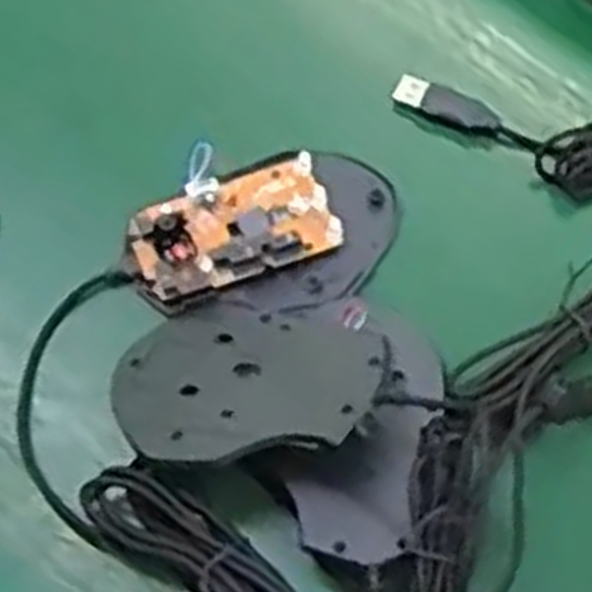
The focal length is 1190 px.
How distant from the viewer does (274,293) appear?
0.48 meters

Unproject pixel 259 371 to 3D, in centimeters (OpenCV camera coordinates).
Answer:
(-1.3, 2.8, 43.9)

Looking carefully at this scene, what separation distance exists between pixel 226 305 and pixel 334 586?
0.12 meters

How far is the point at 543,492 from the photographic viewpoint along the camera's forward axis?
44.3 centimetres

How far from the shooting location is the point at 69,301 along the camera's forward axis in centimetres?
49.0

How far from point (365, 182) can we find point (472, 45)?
9.4cm

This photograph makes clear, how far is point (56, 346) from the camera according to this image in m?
0.48

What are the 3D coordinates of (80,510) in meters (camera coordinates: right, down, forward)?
(-0.078, 0.079, 0.441)

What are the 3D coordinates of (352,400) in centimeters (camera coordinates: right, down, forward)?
(1.9, 3.6, 40.4)

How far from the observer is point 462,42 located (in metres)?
0.55

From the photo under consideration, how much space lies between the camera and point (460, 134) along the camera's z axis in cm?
52.4

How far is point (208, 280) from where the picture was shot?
480mm

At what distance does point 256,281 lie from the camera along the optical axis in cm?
48.4

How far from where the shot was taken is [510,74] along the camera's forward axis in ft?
1.78
